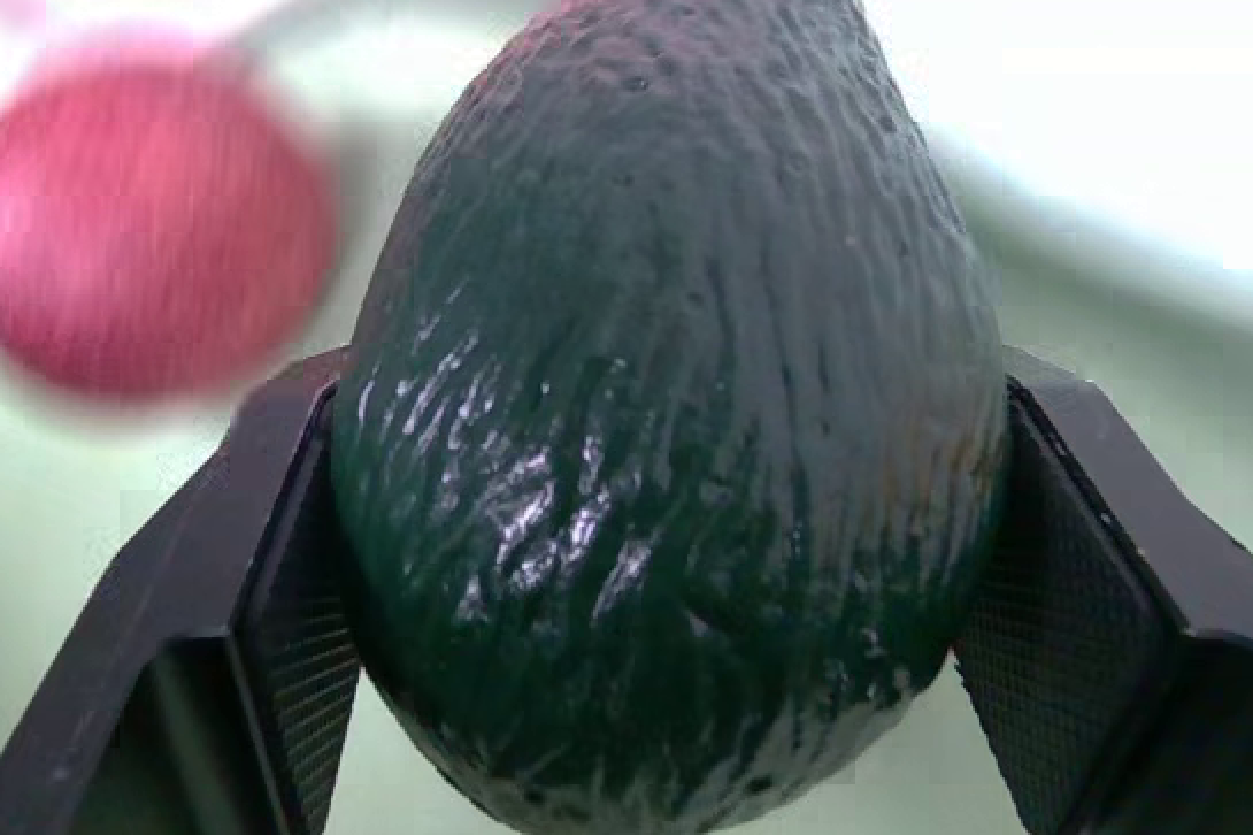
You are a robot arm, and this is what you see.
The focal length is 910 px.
> Set the gripper width for the avocado at (670, 410): how wide is it? No need to be exact.
5 cm.
> How much distance separates the camera from the avocado at (670, 410)? No need to be exact.
6 cm.
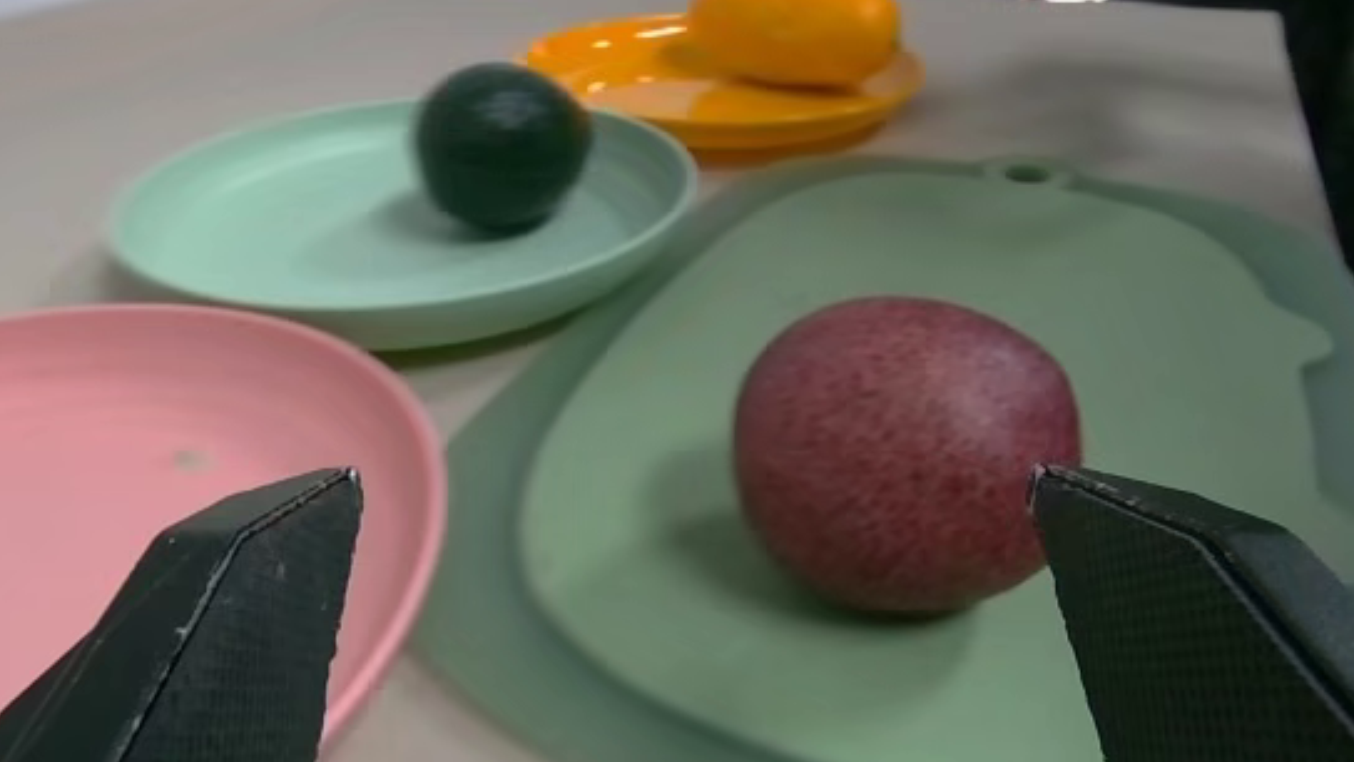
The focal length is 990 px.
> Set the gripper width for the maroon fruit at (897, 422): how wide is it? No need to be exact.
6 cm.
> How much distance separates the camera from the avocado? No need to be exact.
31 cm.
